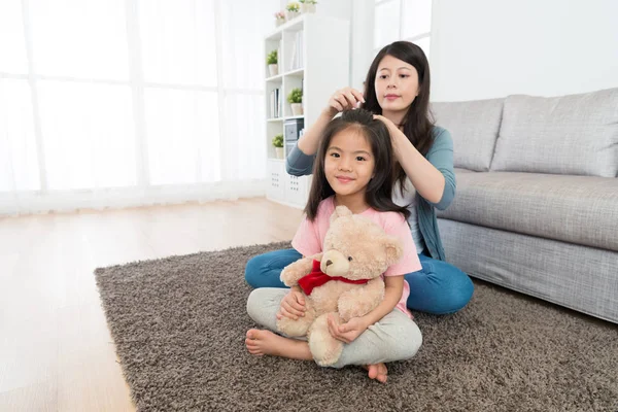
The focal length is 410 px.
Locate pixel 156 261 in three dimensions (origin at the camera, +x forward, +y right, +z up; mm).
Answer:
(1861, -696, -251)

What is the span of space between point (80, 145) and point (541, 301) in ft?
10.8

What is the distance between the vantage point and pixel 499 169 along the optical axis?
1977 mm

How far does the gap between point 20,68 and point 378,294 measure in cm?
331

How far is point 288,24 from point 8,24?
6.64ft

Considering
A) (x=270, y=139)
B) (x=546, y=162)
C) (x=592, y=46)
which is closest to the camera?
(x=546, y=162)

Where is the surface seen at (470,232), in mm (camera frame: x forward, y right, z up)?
(1650, 650, -106)

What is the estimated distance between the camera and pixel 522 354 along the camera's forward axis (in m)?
1.05

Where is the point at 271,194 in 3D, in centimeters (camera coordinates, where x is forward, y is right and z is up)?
(387, -36, 11)

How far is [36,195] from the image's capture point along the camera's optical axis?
10.3 feet

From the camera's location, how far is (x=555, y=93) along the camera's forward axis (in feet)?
7.70

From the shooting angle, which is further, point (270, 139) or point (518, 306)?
point (270, 139)

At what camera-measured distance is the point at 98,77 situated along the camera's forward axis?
3291 millimetres

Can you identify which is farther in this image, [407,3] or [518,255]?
[407,3]

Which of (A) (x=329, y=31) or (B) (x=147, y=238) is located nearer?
(B) (x=147, y=238)

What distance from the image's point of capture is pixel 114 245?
2.21m

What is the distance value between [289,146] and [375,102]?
2.29 metres

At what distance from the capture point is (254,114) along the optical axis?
3.93 m

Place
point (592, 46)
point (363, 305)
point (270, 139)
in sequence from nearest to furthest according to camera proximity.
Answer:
point (363, 305) < point (592, 46) < point (270, 139)

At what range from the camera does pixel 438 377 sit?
94 centimetres

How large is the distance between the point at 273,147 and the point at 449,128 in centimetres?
203

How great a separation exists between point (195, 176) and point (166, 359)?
2.86 m

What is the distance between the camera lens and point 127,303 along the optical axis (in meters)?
1.38
